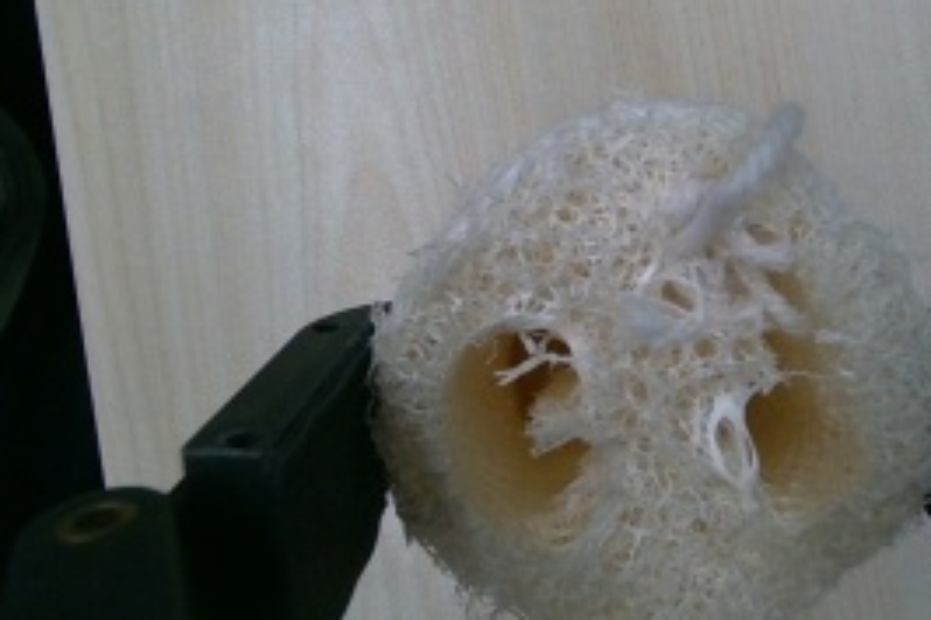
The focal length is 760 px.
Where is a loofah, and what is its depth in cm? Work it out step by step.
Position in the image: (663, 425)
Edge pixels: (429, 548), (872, 229)
Apparent size = √((872 − 429)² + (548 − 229)²) = 546 px
Physical size ≈ 5.3 cm
Depth = focal length × physical size / apparent size = 760 × 5.3 / 546 = 7.4 cm
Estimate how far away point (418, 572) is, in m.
0.161
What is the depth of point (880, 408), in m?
0.070
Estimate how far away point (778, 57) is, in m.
0.156
